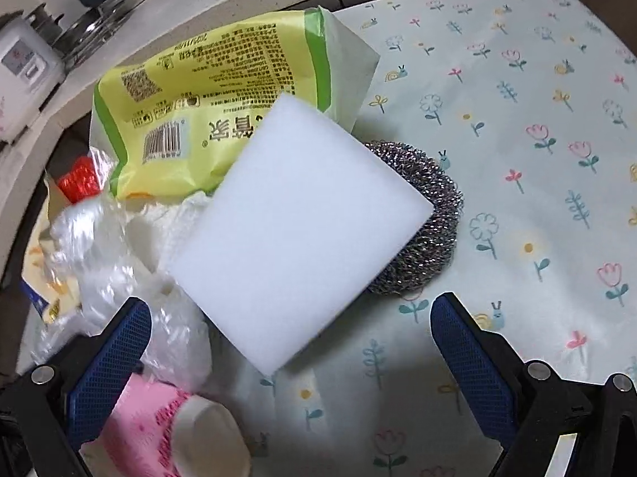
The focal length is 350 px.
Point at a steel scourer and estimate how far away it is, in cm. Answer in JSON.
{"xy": [439, 229], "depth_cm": 14.8}
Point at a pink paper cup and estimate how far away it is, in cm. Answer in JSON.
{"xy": [163, 437], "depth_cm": 12.5}
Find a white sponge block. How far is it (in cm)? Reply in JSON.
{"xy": [302, 231], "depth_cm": 12.1}
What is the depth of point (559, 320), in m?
0.120
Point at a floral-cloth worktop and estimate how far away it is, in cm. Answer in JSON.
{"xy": [570, 175], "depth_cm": 14.9}
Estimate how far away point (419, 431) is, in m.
0.126
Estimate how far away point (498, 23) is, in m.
0.234
